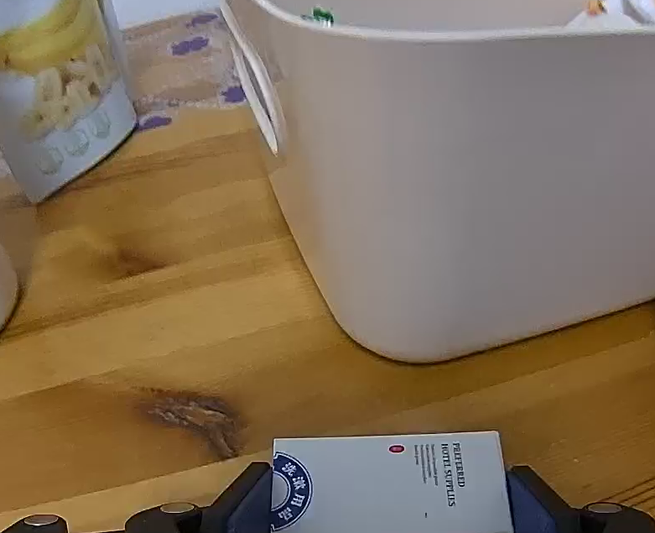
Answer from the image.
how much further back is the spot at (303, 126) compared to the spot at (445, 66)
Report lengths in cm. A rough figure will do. 3 centimeters
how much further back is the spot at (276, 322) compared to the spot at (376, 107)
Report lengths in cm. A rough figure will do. 10 centimeters
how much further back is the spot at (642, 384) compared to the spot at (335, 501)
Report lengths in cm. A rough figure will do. 5 centimeters
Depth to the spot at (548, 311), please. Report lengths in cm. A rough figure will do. 19 centimeters
